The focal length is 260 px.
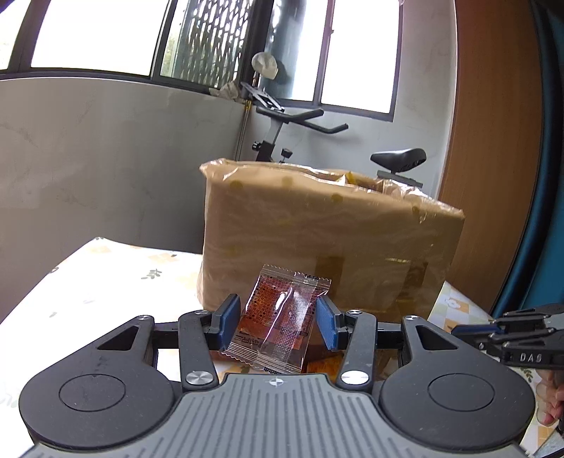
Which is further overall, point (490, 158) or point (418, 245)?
point (490, 158)

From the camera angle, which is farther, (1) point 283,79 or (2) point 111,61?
(1) point 283,79

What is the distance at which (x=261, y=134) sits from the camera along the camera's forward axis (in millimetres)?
1565

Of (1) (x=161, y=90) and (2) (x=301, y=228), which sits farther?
(1) (x=161, y=90)

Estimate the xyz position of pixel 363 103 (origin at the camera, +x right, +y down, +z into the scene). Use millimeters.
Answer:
(514, -811, 1377)

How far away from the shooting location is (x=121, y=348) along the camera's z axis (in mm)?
75

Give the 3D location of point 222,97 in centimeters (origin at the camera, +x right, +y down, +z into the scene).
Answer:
(-33.2, -85.6, 142.2)

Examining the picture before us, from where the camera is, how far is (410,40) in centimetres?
100.2

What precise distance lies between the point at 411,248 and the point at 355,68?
154.4 cm

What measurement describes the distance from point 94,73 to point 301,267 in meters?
1.283

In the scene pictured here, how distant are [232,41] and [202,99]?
715 millimetres

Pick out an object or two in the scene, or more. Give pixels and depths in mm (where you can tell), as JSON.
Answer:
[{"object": "table", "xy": [88, 282], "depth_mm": 381}, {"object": "wooden panel", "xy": [494, 141], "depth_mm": 531}, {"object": "clear snack packet", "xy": [280, 324]}, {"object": "cardboard box", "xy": [328, 240], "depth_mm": 241}, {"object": "windows", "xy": [99, 35]}]

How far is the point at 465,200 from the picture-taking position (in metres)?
0.625

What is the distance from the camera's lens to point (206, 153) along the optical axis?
143.2 cm

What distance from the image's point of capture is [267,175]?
0.220 metres

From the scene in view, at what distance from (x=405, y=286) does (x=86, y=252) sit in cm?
60.8

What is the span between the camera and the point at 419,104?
1.085 metres

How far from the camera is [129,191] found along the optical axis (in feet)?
3.574
